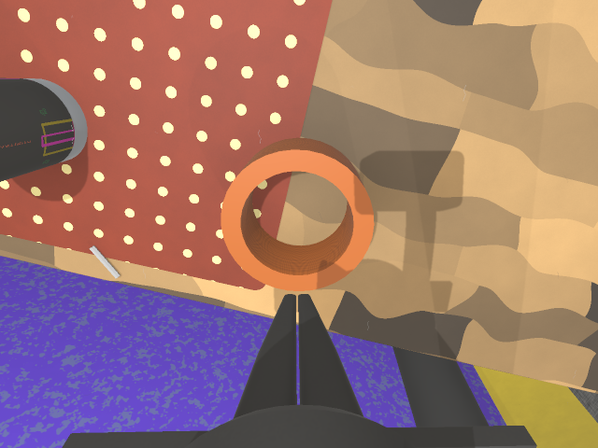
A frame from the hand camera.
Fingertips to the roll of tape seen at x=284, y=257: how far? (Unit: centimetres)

11.5

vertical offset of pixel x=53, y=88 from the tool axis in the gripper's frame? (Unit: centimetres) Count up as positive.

8.3

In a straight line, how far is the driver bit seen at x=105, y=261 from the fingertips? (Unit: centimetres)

22.2

